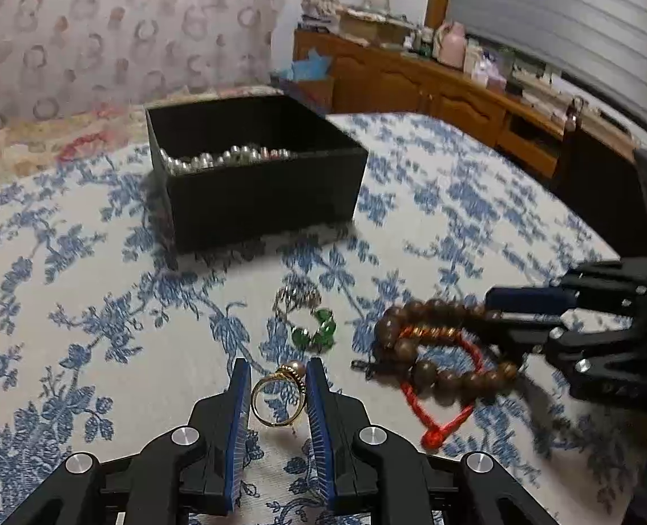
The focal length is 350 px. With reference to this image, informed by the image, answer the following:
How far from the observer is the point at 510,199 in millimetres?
346

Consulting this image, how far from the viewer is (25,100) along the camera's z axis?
1243 mm

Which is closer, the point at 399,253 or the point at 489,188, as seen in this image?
the point at 399,253

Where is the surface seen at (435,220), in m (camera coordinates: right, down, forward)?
(0.092, -0.035, 0.279)

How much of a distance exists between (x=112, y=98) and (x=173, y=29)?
0.538 meters

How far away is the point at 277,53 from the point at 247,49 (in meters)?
0.235

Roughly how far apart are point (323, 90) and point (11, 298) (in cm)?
196.5

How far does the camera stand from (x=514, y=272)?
0.249 meters

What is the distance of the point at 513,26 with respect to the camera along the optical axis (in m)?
1.307

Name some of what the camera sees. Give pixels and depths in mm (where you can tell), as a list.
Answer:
- ring [275,399]
- black box [263,191]: 202 mm
- small metal chain [295,296]

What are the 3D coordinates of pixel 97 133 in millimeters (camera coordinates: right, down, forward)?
(-755, -461, 962)

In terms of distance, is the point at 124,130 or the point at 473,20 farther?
the point at 473,20

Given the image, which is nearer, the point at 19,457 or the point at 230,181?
the point at 19,457

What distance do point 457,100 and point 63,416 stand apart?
1577mm

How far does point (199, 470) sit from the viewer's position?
0.219 ft

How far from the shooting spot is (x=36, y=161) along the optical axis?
2.585 feet

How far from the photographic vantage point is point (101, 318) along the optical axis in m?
0.159

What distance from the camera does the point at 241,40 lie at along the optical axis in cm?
180.6
